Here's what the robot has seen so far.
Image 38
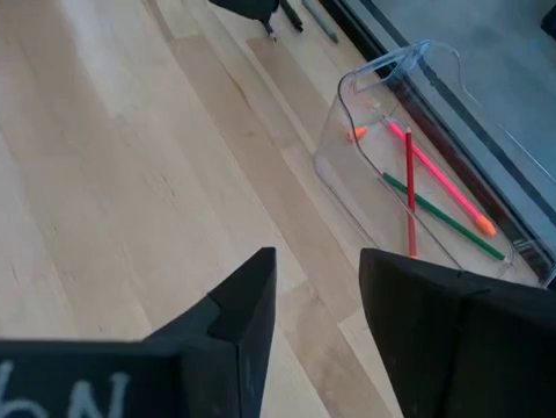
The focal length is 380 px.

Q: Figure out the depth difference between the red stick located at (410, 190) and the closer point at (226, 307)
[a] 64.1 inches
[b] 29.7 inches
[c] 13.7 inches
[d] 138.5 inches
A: c
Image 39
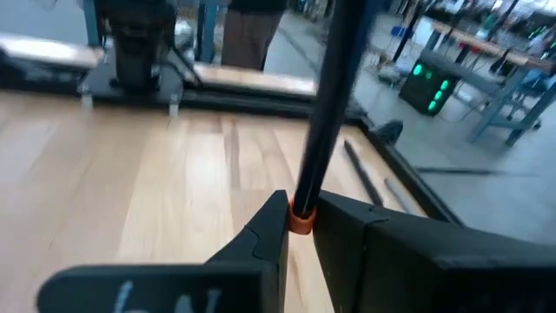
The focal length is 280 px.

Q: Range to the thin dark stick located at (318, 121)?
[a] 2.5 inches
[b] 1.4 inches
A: a
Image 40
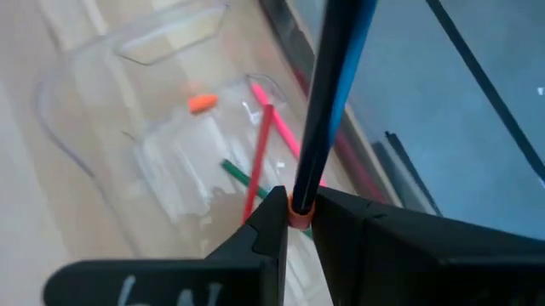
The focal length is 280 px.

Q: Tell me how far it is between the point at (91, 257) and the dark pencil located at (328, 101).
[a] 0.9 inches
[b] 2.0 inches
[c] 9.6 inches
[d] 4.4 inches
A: c
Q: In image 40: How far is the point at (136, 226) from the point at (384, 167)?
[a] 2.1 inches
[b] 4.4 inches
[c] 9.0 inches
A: c
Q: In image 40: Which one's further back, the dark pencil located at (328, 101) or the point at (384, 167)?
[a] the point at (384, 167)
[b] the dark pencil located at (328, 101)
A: a
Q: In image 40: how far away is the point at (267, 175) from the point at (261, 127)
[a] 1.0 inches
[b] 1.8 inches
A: b
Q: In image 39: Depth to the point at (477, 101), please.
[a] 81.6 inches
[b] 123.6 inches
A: b
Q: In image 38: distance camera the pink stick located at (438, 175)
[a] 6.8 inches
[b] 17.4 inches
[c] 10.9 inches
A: b
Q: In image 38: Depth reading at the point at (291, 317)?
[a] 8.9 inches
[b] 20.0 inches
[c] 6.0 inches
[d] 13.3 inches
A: d
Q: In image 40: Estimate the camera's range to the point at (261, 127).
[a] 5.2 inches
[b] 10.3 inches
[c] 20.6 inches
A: b
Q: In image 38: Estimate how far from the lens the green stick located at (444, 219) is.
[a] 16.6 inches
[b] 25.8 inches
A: a
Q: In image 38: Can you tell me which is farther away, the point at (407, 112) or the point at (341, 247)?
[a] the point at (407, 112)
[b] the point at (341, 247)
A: a
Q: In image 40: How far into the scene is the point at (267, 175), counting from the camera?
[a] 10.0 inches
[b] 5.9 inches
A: a
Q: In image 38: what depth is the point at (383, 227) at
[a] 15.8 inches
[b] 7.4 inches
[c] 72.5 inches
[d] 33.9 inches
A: a
